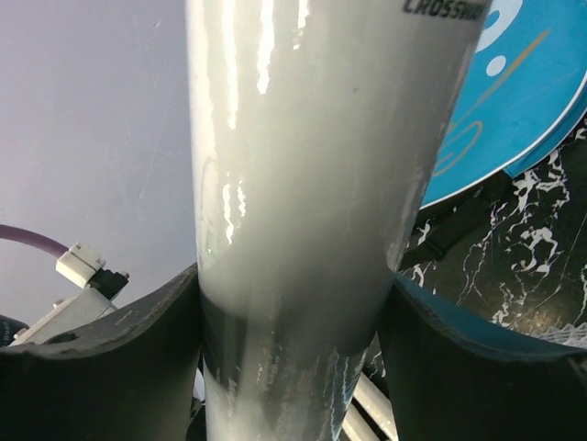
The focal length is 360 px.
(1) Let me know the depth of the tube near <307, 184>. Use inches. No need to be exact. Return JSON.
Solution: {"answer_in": 3}
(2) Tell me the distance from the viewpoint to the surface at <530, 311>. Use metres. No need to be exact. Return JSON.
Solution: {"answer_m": 0.31}
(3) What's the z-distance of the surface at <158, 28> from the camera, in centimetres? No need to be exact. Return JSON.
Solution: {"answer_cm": 60}
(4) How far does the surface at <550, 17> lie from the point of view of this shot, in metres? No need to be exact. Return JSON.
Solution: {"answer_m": 0.33}
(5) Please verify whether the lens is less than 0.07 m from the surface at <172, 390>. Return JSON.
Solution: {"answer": false}
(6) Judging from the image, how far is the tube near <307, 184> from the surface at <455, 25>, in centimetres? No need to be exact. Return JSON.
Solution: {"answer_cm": 4}
